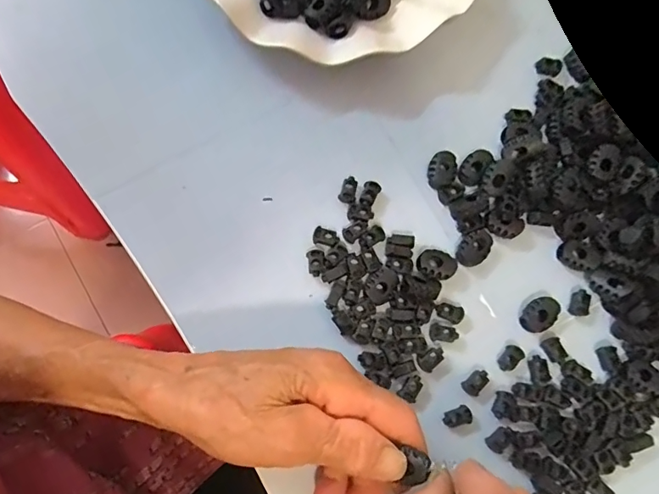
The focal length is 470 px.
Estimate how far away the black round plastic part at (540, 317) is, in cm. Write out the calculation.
Edges: (519, 315), (560, 315)
Actual size ≈ 2.3 cm
Apparent size = 560 - 519 = 41 px
Depth = focal length × actual size / apparent size = 470 × 2.3 / 41 = 26.4 cm
